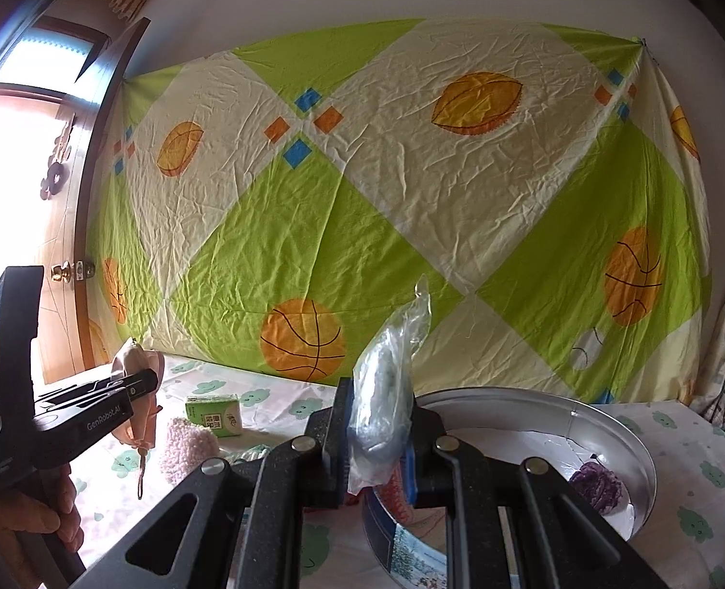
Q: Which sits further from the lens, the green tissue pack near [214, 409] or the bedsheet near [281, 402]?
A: bedsheet
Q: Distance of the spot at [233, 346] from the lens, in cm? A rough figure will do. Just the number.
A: 50
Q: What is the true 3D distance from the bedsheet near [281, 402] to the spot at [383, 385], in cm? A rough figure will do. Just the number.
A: 38
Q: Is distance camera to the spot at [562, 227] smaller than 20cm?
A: No.
